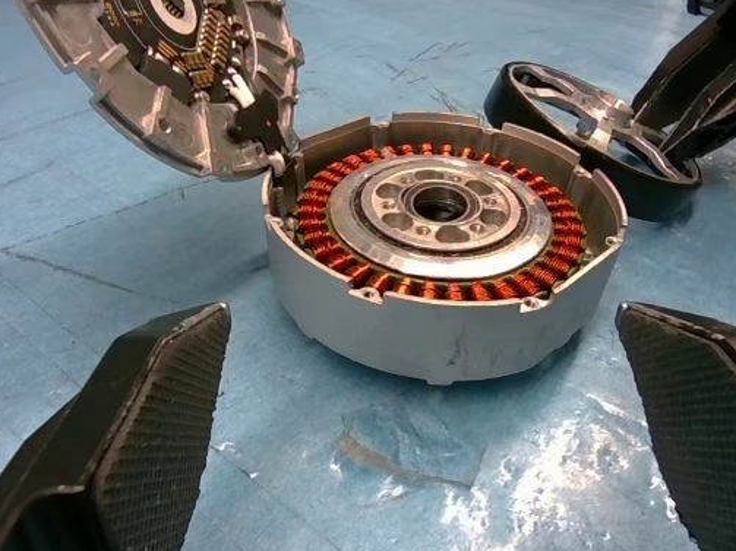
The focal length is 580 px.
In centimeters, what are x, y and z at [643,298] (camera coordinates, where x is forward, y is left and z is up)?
(17.2, -8.3, -0.7)

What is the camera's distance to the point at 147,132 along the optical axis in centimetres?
12.0

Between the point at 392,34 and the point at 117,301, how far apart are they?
10.73 inches

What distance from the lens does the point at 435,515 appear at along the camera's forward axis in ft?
0.377

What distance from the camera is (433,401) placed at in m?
0.137

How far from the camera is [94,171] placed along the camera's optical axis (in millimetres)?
210

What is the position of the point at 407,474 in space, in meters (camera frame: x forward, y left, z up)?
(0.122, -0.008, -0.042)

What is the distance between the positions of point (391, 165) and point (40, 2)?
0.312ft

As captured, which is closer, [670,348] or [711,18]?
[670,348]

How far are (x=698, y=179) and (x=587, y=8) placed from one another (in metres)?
0.308

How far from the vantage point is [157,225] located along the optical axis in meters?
0.186

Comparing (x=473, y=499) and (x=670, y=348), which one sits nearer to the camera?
(x=670, y=348)

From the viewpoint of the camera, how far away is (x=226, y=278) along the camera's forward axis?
0.168 meters

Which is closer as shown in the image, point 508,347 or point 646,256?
point 508,347

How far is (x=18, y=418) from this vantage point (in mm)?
128

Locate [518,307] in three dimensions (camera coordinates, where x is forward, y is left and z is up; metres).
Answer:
(0.118, -0.031, -0.007)

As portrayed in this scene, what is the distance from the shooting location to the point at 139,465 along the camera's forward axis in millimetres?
68

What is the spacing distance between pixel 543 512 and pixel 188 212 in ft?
0.459

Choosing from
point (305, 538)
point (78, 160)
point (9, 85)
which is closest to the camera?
point (305, 538)

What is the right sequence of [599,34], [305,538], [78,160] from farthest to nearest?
[599,34] → [78,160] → [305,538]

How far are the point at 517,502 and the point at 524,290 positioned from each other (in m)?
0.046

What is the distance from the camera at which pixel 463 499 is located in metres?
0.118

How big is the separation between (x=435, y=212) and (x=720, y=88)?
0.124 meters
